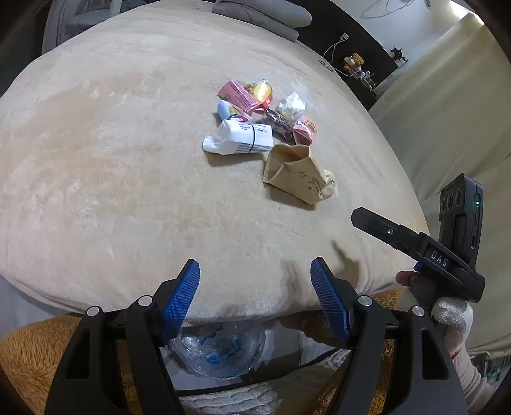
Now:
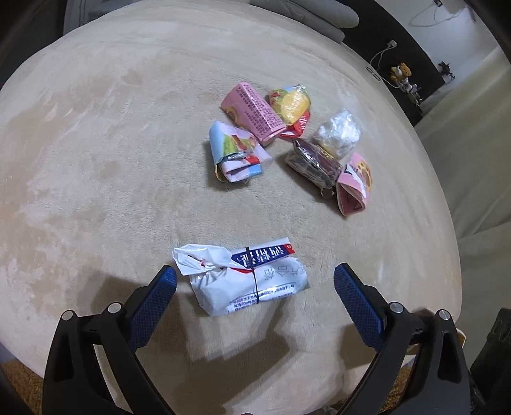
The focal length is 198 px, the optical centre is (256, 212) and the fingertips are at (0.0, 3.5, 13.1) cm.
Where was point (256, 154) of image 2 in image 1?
[246, 116]
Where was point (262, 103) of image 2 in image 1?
[244, 90]
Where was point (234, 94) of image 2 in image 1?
[227, 86]
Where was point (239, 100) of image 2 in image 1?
[230, 89]
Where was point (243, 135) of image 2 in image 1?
[237, 107]
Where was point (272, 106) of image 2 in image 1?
[250, 93]
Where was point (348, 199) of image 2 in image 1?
[301, 138]
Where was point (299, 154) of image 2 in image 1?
[269, 116]
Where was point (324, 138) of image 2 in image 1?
[282, 109]
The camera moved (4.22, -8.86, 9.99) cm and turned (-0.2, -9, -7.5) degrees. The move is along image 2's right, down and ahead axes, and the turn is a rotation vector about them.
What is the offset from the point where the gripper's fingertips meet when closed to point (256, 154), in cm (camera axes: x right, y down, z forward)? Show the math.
In image 1: (246, 116)
Lens distortion: too large to triangulate
Depth by eye ~ 15.2 cm
Right of the camera ~ 0.1 cm
Down from the camera ~ -4.7 cm
Offset = (right, down, depth) - fingertips = (0.1, -4.7, 15.2) - (0.0, 3.5, 13.1) = (0.1, -8.2, 2.1) cm
Would closing now pinch that exact spot? no
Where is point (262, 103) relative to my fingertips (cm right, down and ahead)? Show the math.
In image 1: (244, 90)
Lens distortion: significant, but it mostly cancels in the depth
Without the rotation = (244, 90) rotated by (0.2, 9, 7.5) degrees = (291, 89)
Disparity in x = 291 - 262 = 29 px
Pixels from centre = 291 - 256 = 35 px
Depth = (focal length * move right - pixels from centre * move ahead) / disparity = (198 * 4.22 - 35 * 9.99) / 29 = (835.56 - 349.65) / 29 = 485.91 / 29 = 16.8 cm
Right of the camera ~ 0.6 cm
Down from the camera ~ -10.4 cm
Offset = (right, down, depth) - fingertips = (0.6, -10.4, 16.8) - (0.0, 3.5, 13.1) = (0.6, -13.9, 3.7) cm
Would closing now pinch that exact spot? no
